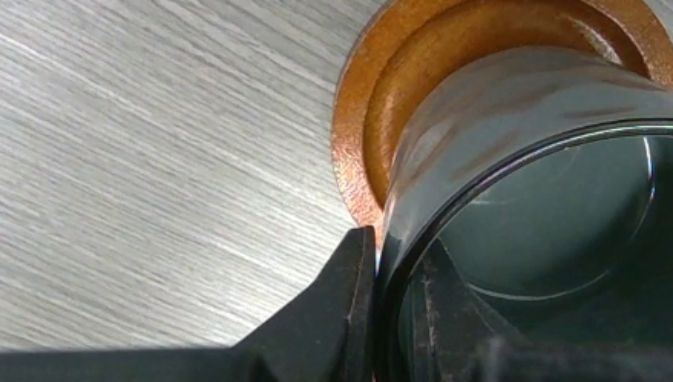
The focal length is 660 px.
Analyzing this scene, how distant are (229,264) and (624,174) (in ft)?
0.429

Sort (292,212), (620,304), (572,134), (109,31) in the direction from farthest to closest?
(292,212) → (109,31) → (620,304) → (572,134)

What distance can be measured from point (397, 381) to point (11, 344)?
17.7cm

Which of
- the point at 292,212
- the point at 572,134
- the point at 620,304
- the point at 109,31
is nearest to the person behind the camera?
the point at 572,134

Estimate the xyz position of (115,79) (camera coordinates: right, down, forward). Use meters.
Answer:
(-0.065, -0.034, 0.204)

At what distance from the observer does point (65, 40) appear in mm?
200

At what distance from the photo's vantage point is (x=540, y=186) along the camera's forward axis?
0.186 metres

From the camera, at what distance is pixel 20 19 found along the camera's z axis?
0.649 feet

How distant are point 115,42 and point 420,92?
91 mm

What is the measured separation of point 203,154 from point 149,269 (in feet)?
0.153

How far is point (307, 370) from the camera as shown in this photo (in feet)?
0.247

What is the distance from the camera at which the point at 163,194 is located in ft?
0.720

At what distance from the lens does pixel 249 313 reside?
238 mm

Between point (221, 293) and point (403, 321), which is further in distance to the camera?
point (221, 293)

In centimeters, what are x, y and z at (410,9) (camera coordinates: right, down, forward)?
(2.1, -5.1, 18.2)

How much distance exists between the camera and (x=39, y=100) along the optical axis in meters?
0.208

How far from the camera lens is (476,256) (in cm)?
19.0

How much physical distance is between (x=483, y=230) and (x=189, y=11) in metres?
0.106

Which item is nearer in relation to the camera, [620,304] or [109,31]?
[620,304]

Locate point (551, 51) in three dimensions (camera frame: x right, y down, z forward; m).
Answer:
(0.060, -0.039, 0.178)

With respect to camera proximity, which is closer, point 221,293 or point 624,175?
point 624,175

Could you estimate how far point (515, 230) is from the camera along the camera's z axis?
0.189 m

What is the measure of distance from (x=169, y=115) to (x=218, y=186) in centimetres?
2.7
